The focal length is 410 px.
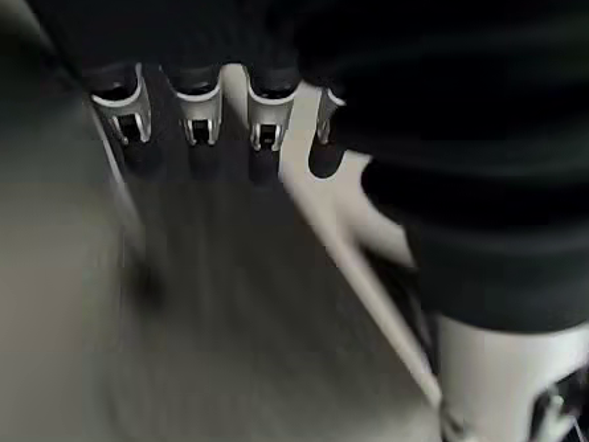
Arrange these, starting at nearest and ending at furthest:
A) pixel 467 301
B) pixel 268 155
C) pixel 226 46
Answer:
pixel 226 46 < pixel 467 301 < pixel 268 155

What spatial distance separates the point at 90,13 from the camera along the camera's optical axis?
0.311 feet

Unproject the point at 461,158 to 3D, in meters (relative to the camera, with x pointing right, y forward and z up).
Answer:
(0.036, 0.096, 0.013)

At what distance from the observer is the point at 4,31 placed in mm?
212

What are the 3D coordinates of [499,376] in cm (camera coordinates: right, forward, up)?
(8.1, 16.5, -6.2)

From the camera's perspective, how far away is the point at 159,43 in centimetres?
10.2

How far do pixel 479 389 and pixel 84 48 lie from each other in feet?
0.616

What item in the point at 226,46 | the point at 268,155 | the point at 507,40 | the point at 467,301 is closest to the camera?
the point at 507,40

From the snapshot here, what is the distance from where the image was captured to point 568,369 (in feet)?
0.530

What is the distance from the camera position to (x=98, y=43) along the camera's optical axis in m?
0.103

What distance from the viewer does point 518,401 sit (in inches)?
6.84

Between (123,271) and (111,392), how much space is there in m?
0.076

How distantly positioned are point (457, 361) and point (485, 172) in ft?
0.340

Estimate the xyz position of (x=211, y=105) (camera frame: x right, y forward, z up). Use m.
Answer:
(-0.035, 0.175, 0.047)

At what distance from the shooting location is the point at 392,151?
0.344 ft

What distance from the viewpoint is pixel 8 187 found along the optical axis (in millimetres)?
207

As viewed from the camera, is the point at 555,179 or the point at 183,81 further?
the point at 183,81

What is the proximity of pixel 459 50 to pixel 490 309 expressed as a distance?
87 mm

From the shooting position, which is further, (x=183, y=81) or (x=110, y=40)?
(x=183, y=81)

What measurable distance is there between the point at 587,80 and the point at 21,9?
25.5 centimetres

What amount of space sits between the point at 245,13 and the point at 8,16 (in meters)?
0.192

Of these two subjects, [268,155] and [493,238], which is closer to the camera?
[493,238]

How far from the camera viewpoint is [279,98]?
0.546ft
